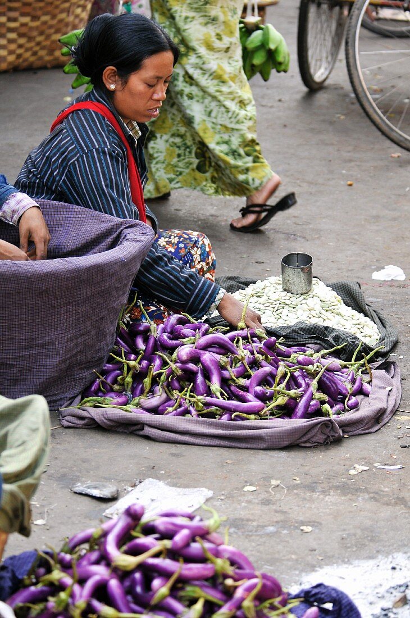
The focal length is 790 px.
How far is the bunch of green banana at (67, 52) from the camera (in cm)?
413.7
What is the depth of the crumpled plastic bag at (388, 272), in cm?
379.9
